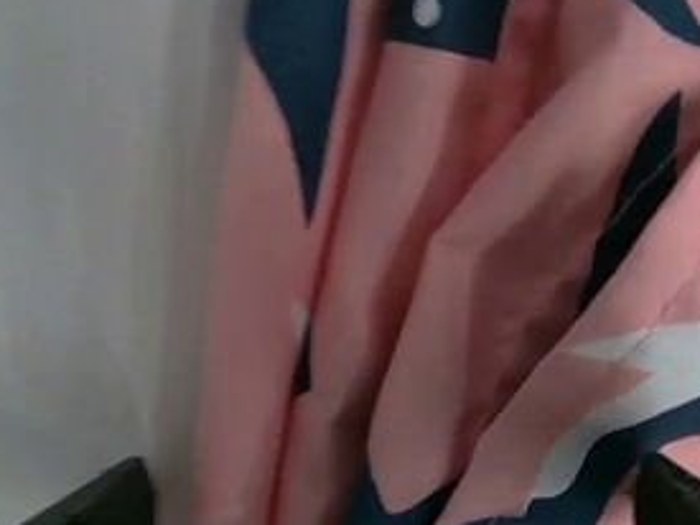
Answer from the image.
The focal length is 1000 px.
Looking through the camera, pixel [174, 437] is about 146 mm away.
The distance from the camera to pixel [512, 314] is 136 mm.
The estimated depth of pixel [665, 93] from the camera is 128 mm.
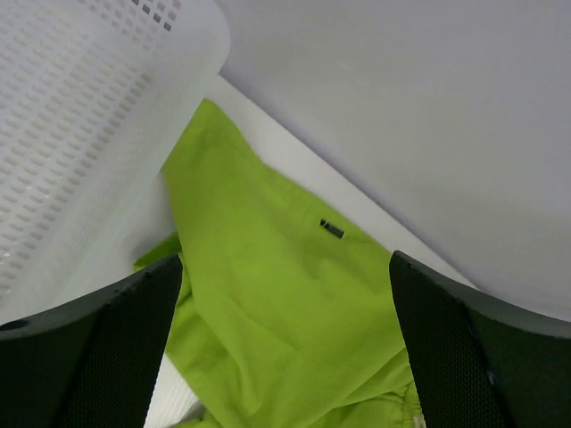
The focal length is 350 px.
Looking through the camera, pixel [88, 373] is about 79 mm away.
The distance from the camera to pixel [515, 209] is 358 mm.
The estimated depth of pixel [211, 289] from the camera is 349 mm.
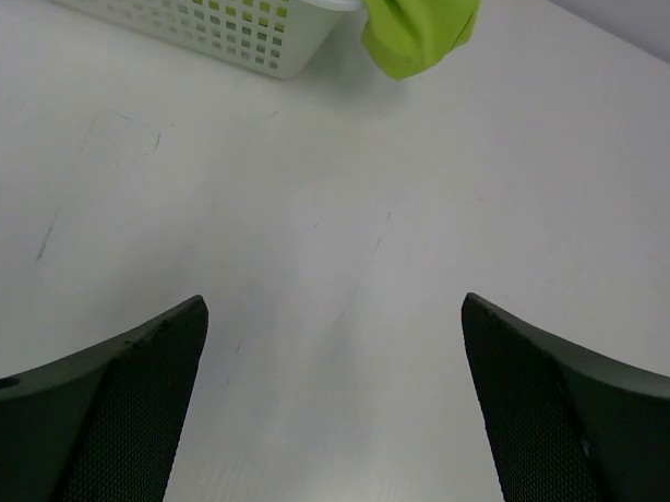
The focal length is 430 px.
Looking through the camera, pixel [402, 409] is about 257 mm away.
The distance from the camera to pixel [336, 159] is 315 mm.
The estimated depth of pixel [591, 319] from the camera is 330 mm.
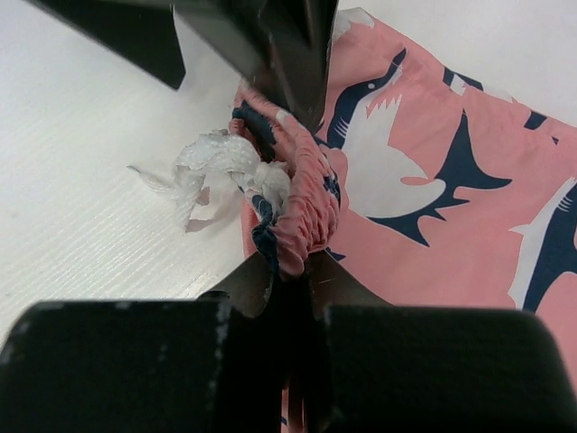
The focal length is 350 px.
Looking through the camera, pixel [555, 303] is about 218 mm away.
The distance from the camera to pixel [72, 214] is 215 mm.
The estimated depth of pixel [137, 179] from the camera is 226 mm.
